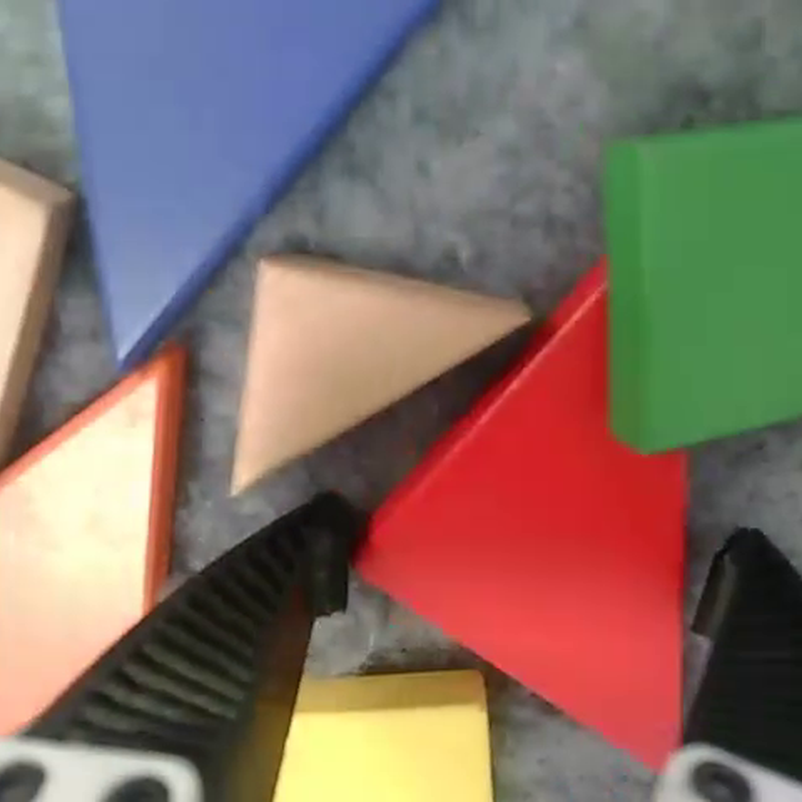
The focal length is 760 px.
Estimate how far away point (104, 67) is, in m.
0.084
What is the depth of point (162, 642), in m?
0.090
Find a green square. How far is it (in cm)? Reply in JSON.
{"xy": [747, 278], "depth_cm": 8.7}
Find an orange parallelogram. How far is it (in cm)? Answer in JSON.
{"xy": [81, 537], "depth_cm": 11.3}
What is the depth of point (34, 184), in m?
0.093
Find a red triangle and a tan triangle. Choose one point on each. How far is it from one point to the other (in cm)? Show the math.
Red triangle: at (538, 520), depth ≈ 10.4 cm
Tan triangle: at (340, 351), depth ≈ 9.4 cm
Difference across the image ≈ 3.5 cm
Depth difference = 10.4 - 9.4 = 1.0 cm
Straight-line distance = √(difference across the image² + depth difference²) = √(3.5² + 1.0²) = 3.6 cm
